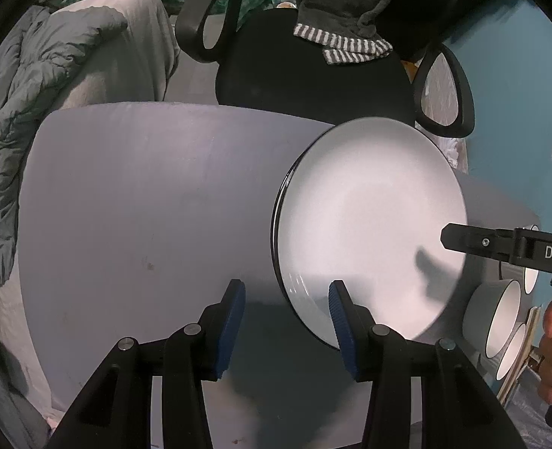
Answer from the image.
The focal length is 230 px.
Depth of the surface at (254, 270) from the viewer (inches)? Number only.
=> 7.0
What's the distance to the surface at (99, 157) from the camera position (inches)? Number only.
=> 6.1
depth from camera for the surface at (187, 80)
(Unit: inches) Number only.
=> 32.1
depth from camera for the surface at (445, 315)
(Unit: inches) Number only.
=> 8.4
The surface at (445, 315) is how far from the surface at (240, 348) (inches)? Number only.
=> 9.4
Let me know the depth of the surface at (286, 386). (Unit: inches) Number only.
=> 7.1
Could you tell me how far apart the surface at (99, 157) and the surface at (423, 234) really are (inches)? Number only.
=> 11.4
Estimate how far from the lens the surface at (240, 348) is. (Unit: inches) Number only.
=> 6.9
